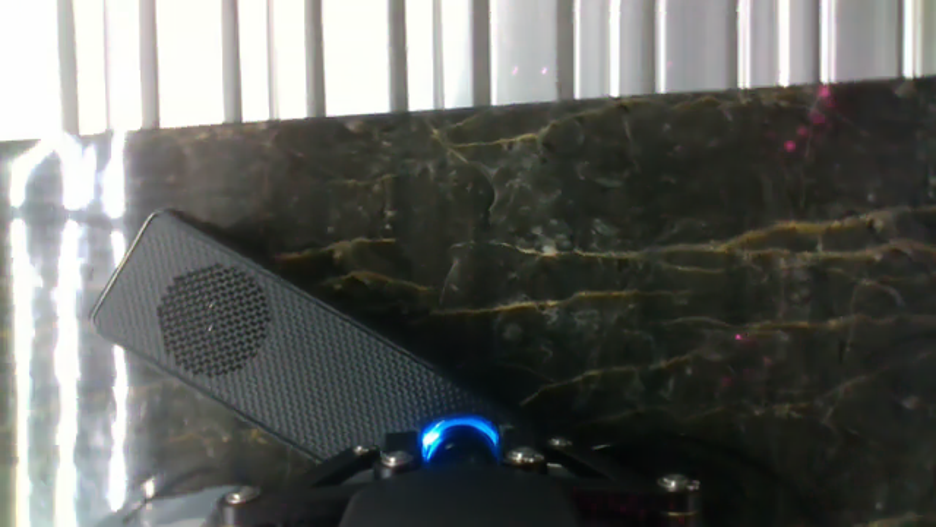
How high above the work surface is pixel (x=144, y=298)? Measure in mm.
roughly 60 mm
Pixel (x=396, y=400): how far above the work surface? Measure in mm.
roughly 57 mm
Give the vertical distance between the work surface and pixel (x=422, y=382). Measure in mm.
roughly 56 mm
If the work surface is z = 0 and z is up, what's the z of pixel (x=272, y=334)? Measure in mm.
roughly 59 mm
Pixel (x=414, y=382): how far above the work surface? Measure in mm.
roughly 56 mm
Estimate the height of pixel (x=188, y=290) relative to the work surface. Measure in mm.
roughly 60 mm
